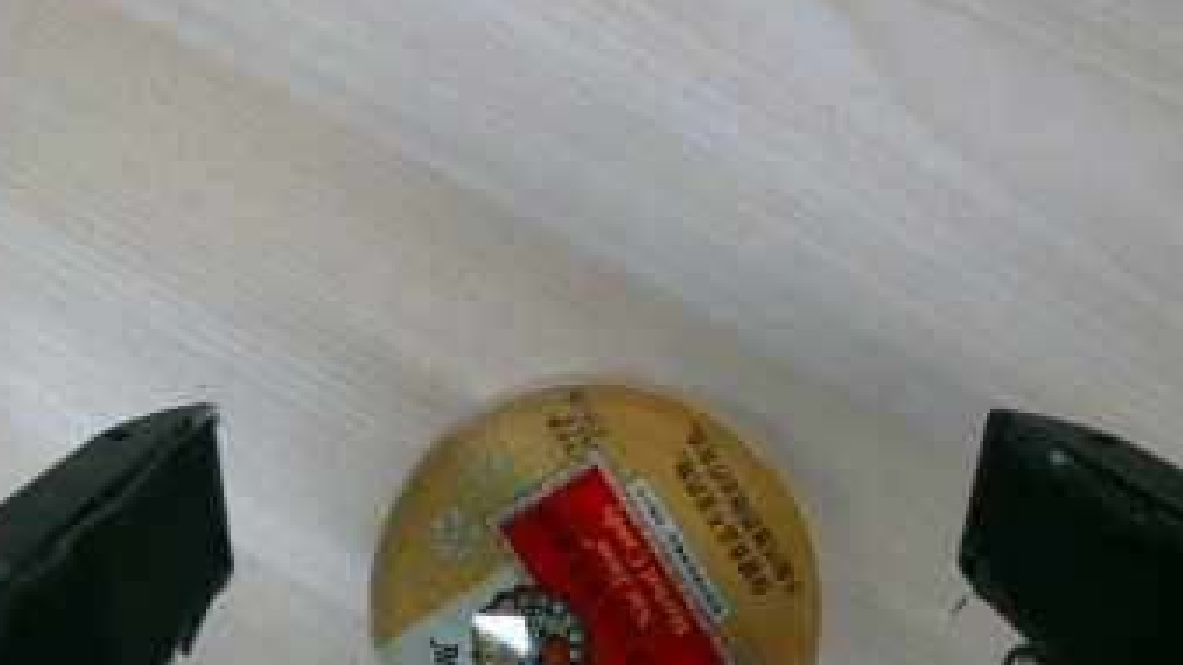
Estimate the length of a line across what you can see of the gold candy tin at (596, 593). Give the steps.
Actual size ~ 7.0 cm
Endpoints: (372, 593), (817, 593)
Size in pixels = 817 - 372 = 445 px
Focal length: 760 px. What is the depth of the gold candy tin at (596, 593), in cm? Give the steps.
Distance = focal length * actual size / size in pixels = 760 * 7.0 / 445 = 12.0 cm
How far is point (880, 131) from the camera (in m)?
0.14
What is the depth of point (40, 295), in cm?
14.7
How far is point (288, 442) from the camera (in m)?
0.14
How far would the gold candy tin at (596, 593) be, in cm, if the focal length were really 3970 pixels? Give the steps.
Distance = focal length * actual size / size in pixels = 3970 * 7.0 / 445 = 62.4 cm
